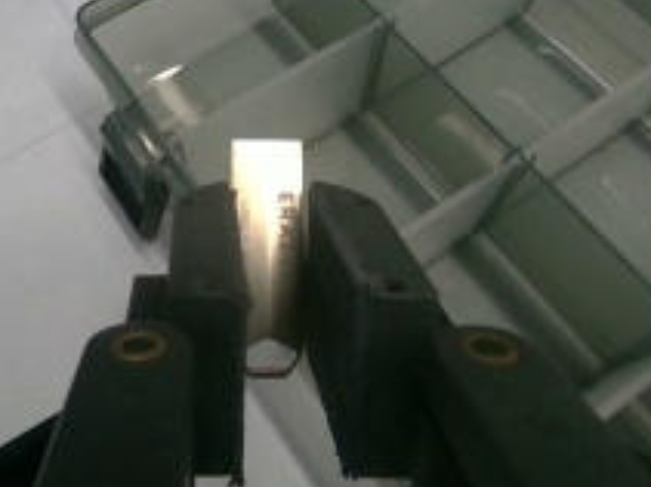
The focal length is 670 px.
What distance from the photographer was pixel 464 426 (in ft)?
0.22

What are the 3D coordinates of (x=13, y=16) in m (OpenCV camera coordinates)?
(-0.106, -0.078, 0.212)

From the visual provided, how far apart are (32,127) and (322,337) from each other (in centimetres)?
14.9

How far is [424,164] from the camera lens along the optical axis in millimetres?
199

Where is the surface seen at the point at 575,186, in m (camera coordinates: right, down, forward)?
(0.068, -0.016, 0.201)

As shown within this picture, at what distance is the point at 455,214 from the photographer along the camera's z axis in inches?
6.26

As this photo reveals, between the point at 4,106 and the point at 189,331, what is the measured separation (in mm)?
160

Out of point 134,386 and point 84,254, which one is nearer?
point 134,386

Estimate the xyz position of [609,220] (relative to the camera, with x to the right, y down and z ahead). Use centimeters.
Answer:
(7.6, -0.7, 19.8)

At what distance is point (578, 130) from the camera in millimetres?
169

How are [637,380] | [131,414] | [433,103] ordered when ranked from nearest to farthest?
[131,414] < [637,380] < [433,103]

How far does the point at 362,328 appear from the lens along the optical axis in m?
0.08

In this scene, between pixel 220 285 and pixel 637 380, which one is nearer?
pixel 220 285

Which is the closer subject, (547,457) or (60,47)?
(547,457)

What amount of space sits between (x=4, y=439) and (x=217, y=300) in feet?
0.40

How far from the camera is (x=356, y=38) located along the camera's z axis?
0.17m

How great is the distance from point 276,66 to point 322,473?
0.395ft

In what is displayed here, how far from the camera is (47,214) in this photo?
18.7 cm

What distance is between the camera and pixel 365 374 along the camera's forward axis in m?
0.08

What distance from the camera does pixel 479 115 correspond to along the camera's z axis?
16.1cm

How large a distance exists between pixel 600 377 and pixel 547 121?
7.5 cm

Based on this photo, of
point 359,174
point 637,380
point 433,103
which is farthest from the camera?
point 359,174

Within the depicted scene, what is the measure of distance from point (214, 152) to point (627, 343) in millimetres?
106
